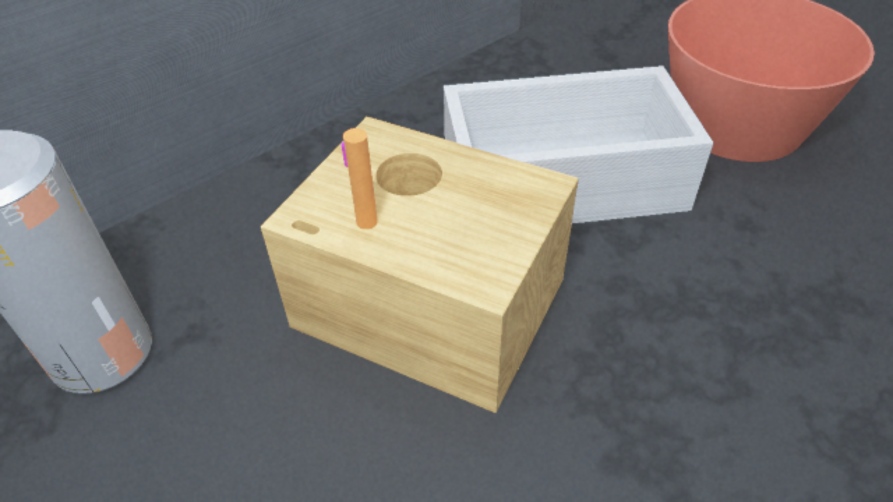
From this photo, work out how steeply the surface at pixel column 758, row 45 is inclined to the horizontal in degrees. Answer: 75 degrees
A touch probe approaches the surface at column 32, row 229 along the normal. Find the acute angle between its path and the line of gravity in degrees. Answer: 90 degrees
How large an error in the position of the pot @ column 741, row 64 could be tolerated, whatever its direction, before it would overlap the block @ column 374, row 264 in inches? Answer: 5.8 inches
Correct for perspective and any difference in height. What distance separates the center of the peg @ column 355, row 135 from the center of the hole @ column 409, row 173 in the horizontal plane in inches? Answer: 1.6 inches
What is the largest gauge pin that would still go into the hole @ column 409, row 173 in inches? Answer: 1.4 inches
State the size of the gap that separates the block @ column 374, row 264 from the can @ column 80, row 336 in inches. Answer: 2.9 inches
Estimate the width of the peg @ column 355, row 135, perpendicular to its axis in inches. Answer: 0.4 inches
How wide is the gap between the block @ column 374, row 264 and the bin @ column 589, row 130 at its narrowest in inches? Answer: 0.3 inches
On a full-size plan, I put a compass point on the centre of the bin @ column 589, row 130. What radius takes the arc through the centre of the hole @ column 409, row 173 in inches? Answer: 5.1 inches
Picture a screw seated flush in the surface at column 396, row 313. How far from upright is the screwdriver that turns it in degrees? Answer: 90 degrees
